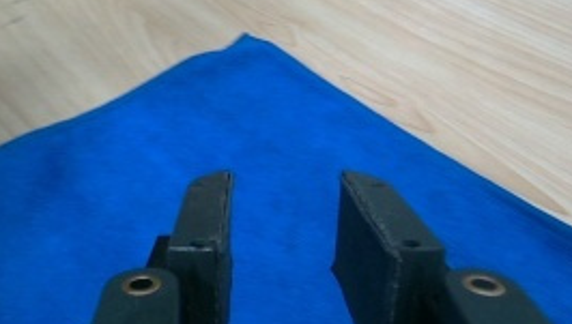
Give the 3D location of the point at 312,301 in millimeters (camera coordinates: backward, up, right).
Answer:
(-190, -57, 11)

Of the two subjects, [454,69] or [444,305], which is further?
[454,69]

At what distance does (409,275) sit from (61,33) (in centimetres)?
29.2

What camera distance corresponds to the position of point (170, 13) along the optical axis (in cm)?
31.0

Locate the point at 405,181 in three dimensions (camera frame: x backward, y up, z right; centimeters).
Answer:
(-23.0, -0.9, 5.7)

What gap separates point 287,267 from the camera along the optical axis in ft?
0.65

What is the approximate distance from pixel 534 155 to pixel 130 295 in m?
0.23

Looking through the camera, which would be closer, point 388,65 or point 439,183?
point 439,183

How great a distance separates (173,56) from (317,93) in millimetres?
92

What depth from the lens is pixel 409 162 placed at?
0.775 feet

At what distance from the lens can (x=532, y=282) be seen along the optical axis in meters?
0.20

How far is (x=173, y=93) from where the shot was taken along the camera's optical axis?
0.853 feet

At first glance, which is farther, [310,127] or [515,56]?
[515,56]

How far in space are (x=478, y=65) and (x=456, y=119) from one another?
0.05m

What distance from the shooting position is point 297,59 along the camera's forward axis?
285mm

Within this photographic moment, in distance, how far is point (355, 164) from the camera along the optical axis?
0.773 feet

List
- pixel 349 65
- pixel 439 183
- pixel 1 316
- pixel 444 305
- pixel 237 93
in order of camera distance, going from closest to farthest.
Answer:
1. pixel 444 305
2. pixel 1 316
3. pixel 439 183
4. pixel 237 93
5. pixel 349 65

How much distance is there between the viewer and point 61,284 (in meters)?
0.19

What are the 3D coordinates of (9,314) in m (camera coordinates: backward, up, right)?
(-0.177, -0.062, -0.112)

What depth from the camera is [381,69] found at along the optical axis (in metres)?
0.28

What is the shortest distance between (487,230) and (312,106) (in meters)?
0.10

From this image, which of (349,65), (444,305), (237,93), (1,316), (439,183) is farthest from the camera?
(349,65)

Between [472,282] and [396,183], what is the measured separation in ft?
0.52
